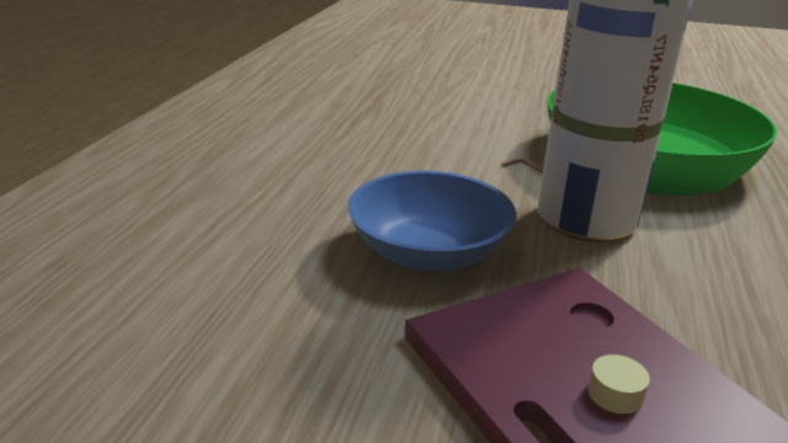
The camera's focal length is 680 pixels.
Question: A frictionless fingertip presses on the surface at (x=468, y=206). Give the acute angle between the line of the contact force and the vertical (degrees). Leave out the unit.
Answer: 53

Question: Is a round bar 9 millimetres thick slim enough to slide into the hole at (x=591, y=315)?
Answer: Yes.

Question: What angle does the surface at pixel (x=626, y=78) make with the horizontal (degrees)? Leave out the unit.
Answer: 90

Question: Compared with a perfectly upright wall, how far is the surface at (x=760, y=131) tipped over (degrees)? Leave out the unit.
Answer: 17

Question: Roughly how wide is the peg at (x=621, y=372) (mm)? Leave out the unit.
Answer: 19

